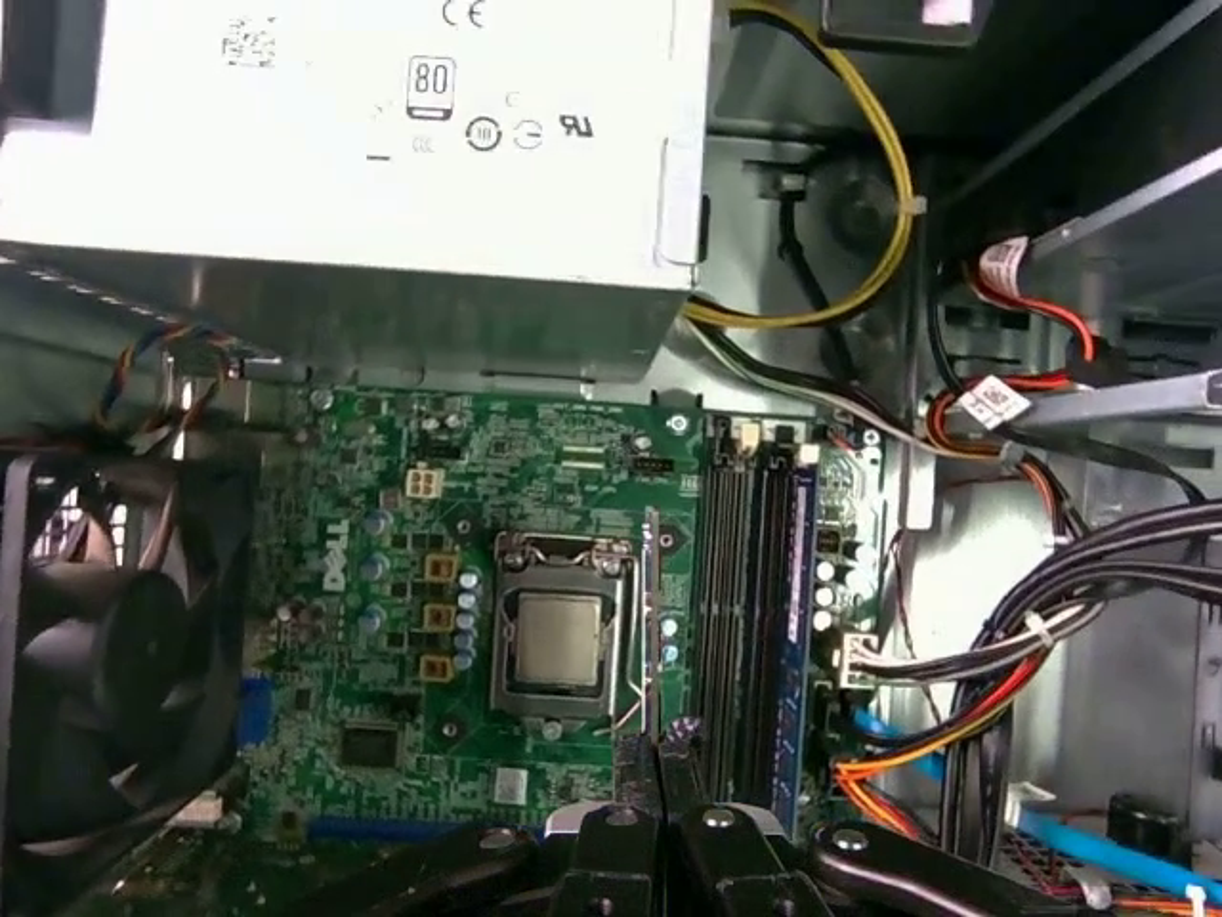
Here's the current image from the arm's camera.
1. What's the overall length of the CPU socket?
0.067 metres
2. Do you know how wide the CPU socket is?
0.044 metres
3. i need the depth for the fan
0.165 metres
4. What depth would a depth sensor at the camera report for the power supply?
0.139 metres
